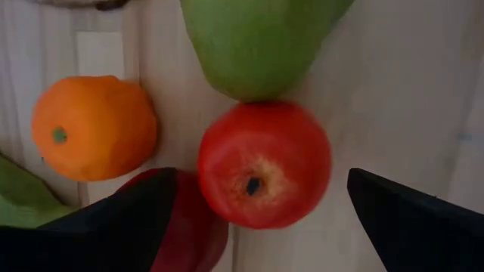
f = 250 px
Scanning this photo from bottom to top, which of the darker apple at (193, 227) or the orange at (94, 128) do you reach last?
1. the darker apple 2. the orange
2.

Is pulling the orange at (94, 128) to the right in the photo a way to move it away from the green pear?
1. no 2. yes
1.

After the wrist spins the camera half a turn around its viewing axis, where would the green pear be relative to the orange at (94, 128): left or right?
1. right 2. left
2.

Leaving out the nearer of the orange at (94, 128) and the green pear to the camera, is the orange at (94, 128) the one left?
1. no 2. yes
2.

